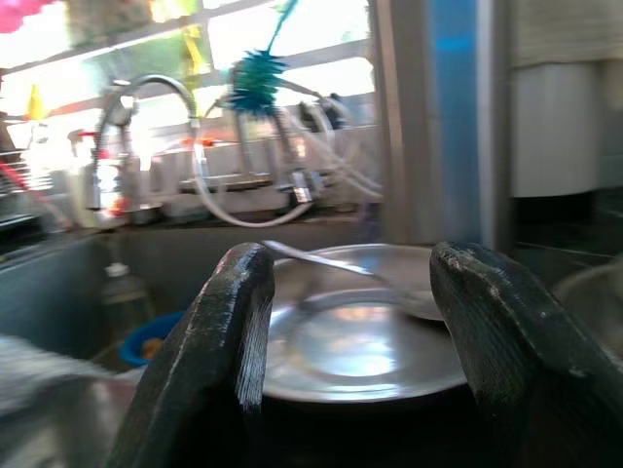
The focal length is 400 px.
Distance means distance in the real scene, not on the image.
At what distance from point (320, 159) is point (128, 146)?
1.418ft

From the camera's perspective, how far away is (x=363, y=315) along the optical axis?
27.8 centimetres

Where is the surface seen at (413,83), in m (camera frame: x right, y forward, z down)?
(0.080, 0.300, -0.112)

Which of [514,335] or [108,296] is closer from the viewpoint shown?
[514,335]

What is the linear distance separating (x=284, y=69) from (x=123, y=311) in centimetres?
53.1

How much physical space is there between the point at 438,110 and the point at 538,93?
176 millimetres

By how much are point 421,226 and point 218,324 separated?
28.4cm

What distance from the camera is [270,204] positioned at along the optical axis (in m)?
0.666

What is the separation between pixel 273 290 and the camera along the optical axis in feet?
0.311

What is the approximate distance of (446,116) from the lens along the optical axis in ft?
0.973

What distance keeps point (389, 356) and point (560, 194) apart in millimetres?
310

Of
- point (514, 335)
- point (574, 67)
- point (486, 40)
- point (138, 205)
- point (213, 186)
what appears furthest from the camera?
point (138, 205)

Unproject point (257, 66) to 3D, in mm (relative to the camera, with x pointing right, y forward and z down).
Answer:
(-63, 463, -192)

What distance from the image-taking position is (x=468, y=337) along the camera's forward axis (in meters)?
0.081

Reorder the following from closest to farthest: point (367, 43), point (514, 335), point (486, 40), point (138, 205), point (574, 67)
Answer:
point (514, 335), point (486, 40), point (367, 43), point (574, 67), point (138, 205)

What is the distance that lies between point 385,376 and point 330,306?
93 millimetres

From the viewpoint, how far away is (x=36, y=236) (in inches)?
31.56

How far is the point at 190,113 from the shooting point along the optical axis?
2.225ft

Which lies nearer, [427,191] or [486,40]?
[486,40]

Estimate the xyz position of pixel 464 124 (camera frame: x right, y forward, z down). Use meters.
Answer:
(0.117, 0.294, -0.079)

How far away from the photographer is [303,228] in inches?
23.80

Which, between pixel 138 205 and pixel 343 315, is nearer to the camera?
pixel 343 315

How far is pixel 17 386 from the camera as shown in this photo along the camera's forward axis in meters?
0.231
